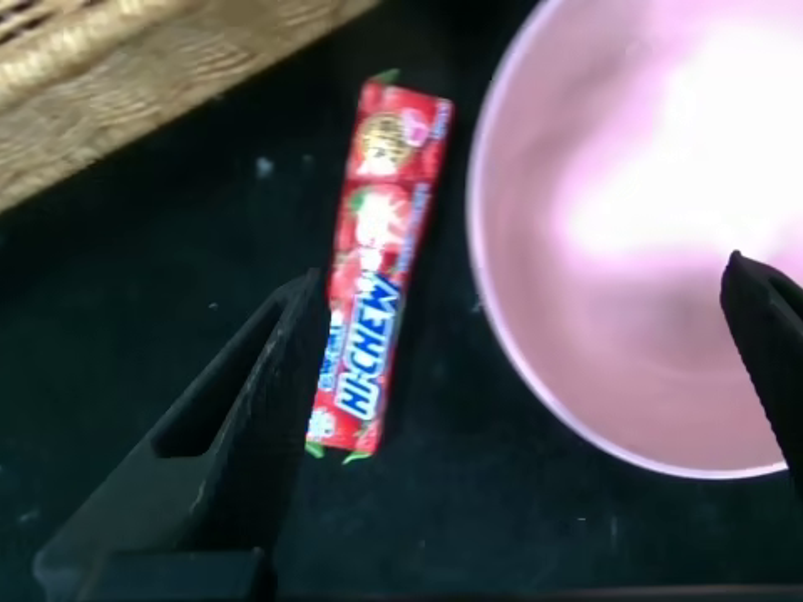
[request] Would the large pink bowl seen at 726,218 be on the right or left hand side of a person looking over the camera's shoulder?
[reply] Right.
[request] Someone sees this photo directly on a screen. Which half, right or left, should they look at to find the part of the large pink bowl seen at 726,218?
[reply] Right.
